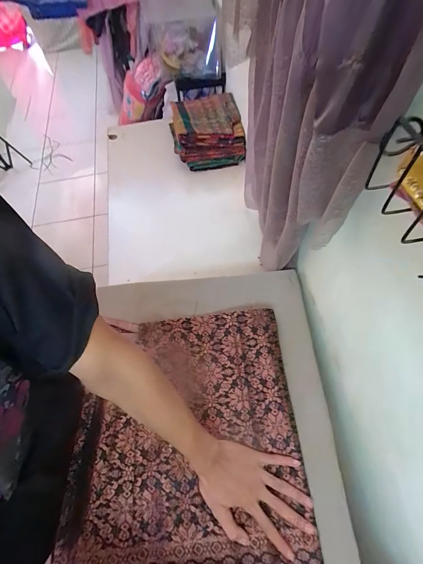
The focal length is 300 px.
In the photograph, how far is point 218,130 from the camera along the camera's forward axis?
109.4 centimetres

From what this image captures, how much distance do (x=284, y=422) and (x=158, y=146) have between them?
44.64 inches

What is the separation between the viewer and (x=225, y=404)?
1.861 ft

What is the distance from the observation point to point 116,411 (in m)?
0.561

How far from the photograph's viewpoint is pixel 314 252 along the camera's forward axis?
1.858 ft

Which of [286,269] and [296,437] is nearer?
[296,437]

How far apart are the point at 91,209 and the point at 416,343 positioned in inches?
103.49

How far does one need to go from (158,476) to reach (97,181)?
2.446m

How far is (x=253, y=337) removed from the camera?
1.989 feet

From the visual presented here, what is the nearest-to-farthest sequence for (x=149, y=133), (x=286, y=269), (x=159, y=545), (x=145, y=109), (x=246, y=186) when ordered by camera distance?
(x=159, y=545) < (x=286, y=269) < (x=246, y=186) < (x=149, y=133) < (x=145, y=109)

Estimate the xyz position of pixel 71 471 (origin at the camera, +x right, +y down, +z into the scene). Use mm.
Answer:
(-245, 332, 519)

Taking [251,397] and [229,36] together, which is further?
[229,36]

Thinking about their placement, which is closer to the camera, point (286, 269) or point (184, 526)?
point (184, 526)

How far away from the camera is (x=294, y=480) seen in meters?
0.502

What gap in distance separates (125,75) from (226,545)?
278.1 cm

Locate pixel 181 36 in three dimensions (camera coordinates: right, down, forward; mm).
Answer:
(-129, -1066, 1286)

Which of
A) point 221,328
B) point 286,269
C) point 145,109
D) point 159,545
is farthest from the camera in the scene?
point 145,109

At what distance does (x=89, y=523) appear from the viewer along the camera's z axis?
47.7 cm

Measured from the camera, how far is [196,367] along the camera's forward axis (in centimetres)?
60.7

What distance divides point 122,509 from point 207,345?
311mm

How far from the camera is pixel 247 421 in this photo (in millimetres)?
551

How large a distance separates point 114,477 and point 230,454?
205 millimetres

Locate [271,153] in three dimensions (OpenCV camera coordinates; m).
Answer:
(0.132, -0.280, 0.645)
